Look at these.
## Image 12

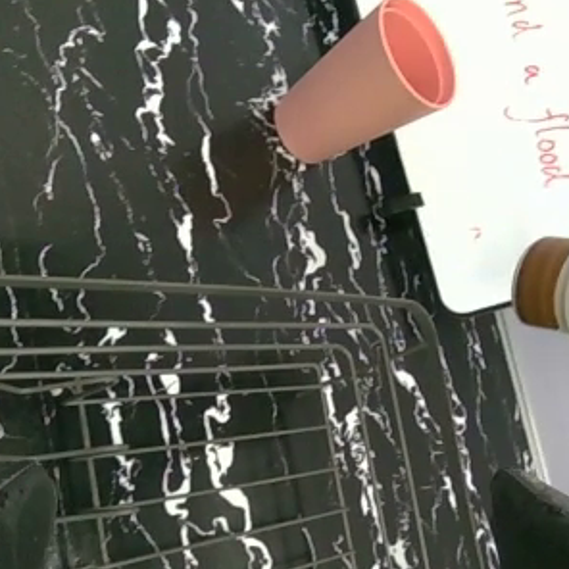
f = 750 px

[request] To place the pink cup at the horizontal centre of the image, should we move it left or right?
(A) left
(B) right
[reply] A
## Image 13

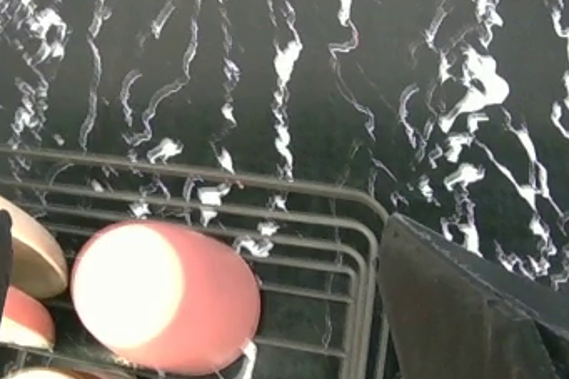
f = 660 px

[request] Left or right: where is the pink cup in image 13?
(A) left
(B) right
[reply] A
